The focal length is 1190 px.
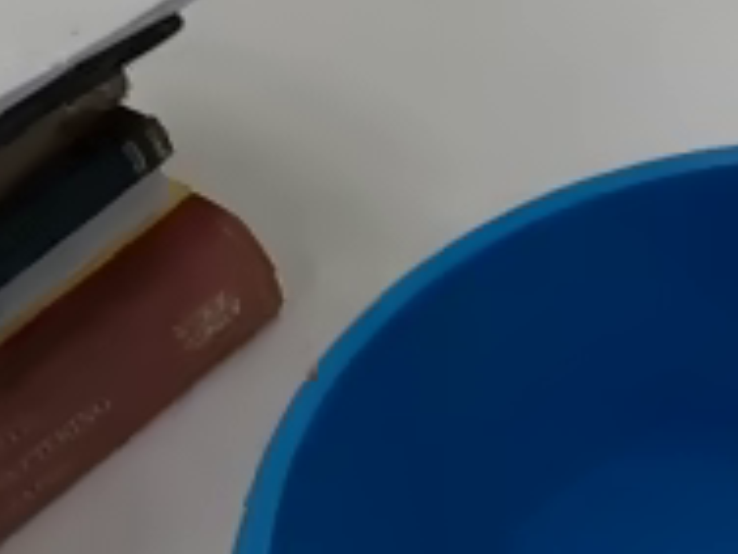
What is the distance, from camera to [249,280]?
0.379 metres

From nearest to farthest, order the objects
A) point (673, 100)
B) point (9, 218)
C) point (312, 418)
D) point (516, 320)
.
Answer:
point (312, 418) → point (516, 320) → point (9, 218) → point (673, 100)

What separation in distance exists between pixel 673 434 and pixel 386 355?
0.081 metres

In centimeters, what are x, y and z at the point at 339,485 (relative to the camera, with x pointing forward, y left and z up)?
(22.2, 0.5, -3.9)

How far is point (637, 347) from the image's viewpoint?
10.24 inches

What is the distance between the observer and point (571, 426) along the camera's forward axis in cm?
26.5

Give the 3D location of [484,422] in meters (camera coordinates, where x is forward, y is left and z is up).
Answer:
(0.253, -0.025, -0.031)

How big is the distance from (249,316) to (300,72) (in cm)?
16.9

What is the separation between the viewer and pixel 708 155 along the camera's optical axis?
242 millimetres

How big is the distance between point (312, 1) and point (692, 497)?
357 millimetres

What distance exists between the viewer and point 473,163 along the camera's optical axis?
0.434 meters

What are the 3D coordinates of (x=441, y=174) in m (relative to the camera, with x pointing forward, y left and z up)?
(0.435, -0.027, 0.037)

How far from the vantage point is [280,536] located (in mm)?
204

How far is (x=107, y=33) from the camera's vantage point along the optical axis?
30.1 cm

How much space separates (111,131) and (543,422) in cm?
16.9

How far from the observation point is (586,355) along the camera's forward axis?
25.8cm

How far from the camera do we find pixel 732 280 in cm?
25.3

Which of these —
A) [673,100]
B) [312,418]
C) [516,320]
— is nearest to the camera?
[312,418]

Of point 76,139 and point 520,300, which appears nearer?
point 520,300

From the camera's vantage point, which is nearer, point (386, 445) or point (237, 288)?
point (386, 445)

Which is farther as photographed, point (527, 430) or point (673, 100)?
point (673, 100)

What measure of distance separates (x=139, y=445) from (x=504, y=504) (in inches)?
6.07

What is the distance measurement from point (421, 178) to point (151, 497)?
0.154 m
